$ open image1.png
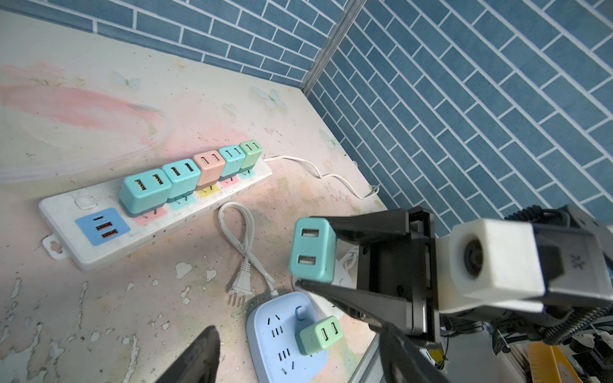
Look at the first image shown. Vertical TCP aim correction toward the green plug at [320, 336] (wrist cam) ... down
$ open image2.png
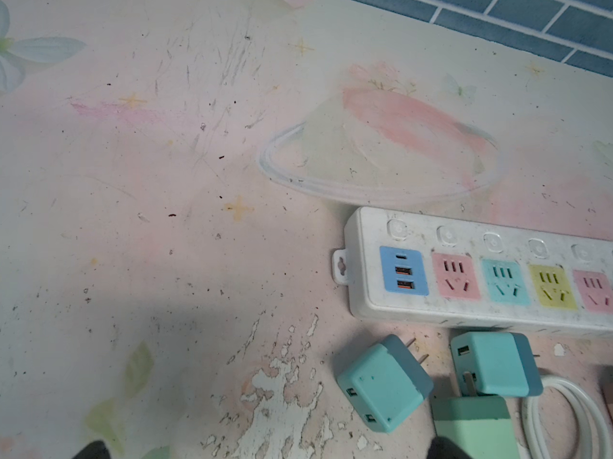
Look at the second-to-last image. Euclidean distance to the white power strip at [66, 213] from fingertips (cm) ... 27.1
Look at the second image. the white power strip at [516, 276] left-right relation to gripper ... right
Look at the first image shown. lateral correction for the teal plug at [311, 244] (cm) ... 1.1 to the right
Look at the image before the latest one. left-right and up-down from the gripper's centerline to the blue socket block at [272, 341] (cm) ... 3.0 to the left, 16.7 down
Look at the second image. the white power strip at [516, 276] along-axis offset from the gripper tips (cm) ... 16.0
